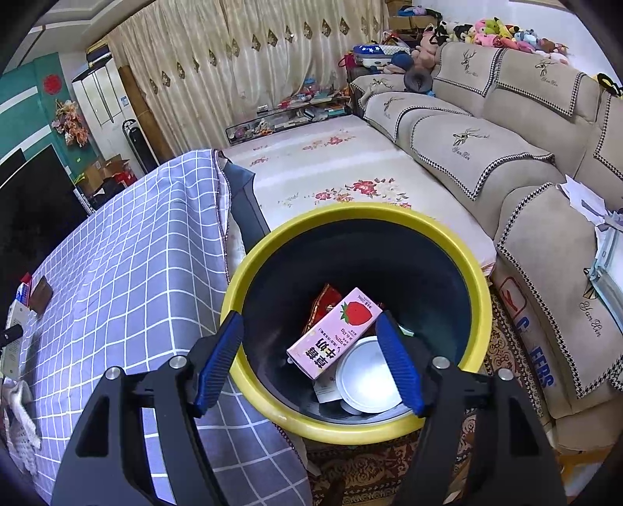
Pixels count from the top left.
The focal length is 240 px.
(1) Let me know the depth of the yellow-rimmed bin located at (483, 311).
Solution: Approx. 0.145 meters
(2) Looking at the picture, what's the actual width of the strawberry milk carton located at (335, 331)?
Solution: Approx. 0.049 meters
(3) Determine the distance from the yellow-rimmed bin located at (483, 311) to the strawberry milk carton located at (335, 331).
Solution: Approx. 0.167 meters
